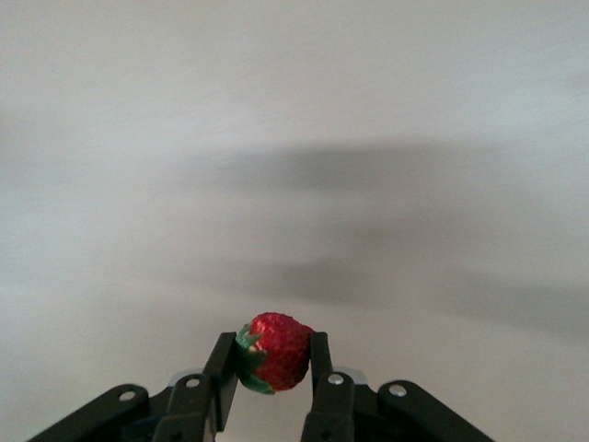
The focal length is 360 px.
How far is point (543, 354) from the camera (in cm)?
21.8
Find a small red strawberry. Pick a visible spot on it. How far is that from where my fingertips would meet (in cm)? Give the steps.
Where the fingertips would meet: at (273, 352), depth ~ 16.4 cm
Small red strawberry: at (273, 350), depth ~ 13.9 cm
Forward = object depth - fingertip depth = 13.9 - 16.4 = -2.5 cm
Right of the fingertips ~ 0.2 cm
Down from the fingertips ~ -1.0 cm
Total distance = sqrt(forward**2 + right**2 + down**2) = sqrt((-2.5)**2 + 0.2**2 + (-1.0)**2) = 2.7 cm
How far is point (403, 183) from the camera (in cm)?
23.1
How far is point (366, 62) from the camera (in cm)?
22.4
